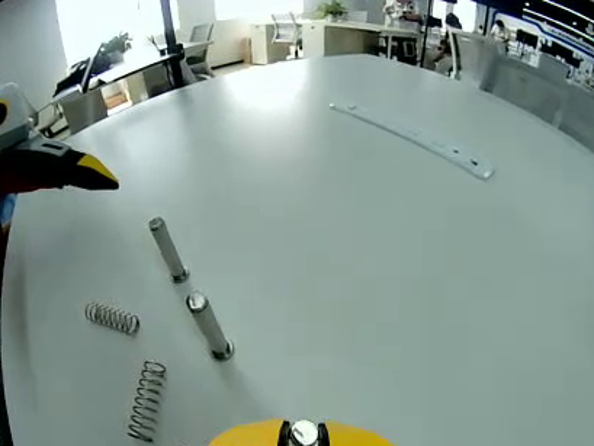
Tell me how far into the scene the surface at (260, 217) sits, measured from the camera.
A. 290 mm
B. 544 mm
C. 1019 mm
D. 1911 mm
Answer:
A
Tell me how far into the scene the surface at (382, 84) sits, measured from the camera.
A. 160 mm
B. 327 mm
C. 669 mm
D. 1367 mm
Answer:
C
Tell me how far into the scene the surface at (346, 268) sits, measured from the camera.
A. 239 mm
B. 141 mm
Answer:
A
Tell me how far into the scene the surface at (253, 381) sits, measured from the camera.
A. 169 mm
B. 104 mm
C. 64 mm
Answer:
A
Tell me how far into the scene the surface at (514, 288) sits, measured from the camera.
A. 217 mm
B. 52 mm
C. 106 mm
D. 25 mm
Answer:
A
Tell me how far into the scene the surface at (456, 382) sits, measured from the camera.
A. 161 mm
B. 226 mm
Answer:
A
